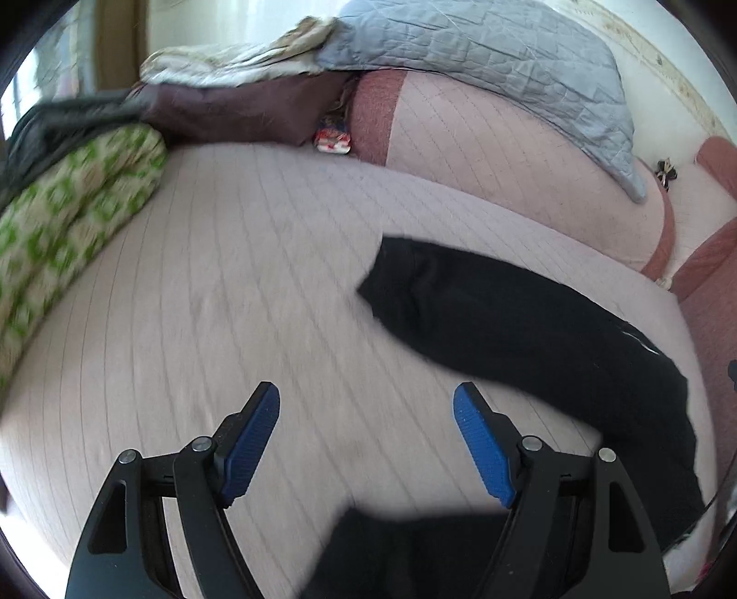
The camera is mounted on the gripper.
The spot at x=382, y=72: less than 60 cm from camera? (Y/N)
Y
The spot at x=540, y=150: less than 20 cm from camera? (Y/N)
N
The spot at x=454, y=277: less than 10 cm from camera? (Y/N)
N
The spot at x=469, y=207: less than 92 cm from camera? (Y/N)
Y
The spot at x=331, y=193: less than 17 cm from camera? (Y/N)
N
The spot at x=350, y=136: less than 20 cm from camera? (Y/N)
N
